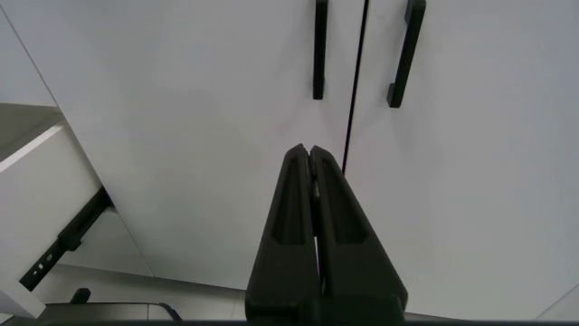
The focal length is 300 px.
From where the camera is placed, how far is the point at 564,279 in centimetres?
46.7

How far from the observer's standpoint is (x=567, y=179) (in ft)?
1.162

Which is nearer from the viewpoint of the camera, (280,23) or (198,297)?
(280,23)

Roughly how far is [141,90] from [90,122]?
4.38 inches

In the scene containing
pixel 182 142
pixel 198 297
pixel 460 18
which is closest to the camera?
pixel 460 18

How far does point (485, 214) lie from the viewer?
407 millimetres

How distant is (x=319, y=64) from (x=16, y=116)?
1.518ft

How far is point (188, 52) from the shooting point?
325 millimetres

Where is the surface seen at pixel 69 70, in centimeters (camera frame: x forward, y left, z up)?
(36.2, 26.6, 11.8)

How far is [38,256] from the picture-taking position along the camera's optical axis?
0.422 m

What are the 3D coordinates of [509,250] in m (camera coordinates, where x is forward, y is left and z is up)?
(0.446, -0.345, -0.129)

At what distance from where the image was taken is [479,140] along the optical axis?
339mm

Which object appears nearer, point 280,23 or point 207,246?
point 280,23

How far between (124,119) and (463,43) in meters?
0.411

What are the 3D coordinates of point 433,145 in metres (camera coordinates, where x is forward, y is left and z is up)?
(0.352, -0.179, 0.025)

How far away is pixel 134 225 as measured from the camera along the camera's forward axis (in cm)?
55.9

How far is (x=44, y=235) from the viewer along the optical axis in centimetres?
42.9

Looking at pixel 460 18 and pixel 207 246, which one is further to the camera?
pixel 207 246

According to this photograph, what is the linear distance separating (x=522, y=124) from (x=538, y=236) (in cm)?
20.6

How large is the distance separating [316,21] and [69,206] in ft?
1.519

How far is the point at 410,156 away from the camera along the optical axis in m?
0.366

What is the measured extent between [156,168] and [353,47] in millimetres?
331

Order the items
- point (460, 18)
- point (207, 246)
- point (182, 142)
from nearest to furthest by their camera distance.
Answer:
point (460, 18), point (182, 142), point (207, 246)
